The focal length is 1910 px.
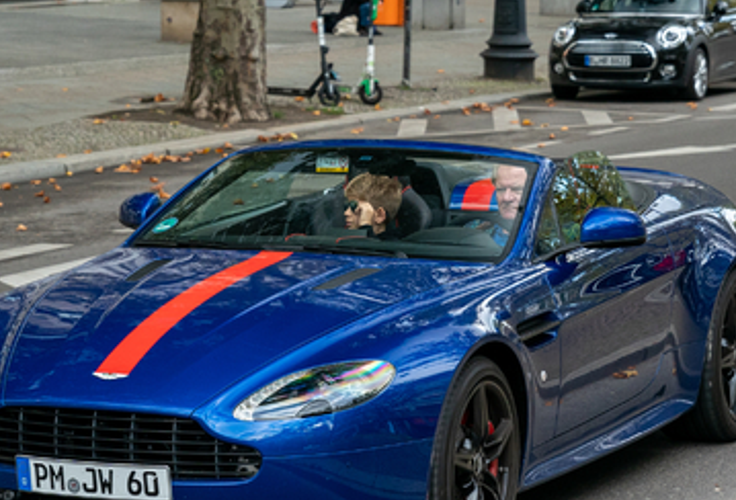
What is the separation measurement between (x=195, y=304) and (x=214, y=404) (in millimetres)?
618

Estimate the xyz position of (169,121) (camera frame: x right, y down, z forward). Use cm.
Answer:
(-208, -134, 2007)

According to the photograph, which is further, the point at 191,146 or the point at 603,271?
the point at 191,146

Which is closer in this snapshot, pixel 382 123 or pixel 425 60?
pixel 382 123

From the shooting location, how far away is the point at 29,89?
73.8 feet

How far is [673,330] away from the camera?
7.34 meters

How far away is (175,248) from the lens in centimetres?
680

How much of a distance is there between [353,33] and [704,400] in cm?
2456

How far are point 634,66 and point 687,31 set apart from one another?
87cm

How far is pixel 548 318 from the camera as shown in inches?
250

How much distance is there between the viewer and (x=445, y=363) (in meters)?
5.71

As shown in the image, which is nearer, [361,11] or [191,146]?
[191,146]

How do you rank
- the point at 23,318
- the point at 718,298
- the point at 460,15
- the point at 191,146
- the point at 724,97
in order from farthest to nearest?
the point at 460,15, the point at 724,97, the point at 191,146, the point at 718,298, the point at 23,318

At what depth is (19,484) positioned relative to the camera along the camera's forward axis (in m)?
5.56

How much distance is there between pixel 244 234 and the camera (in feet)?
22.3

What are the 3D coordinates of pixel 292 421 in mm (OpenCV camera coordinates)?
(-216, 487, 5419)

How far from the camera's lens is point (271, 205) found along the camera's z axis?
6.90m

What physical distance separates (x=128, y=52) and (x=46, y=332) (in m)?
21.6

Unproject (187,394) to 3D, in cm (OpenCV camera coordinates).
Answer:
(-51, 41, 544)

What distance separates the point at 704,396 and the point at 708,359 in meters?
0.16

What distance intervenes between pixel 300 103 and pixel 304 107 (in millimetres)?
406

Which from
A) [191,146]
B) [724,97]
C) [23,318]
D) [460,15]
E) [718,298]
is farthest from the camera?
[460,15]

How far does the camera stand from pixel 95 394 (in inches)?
216
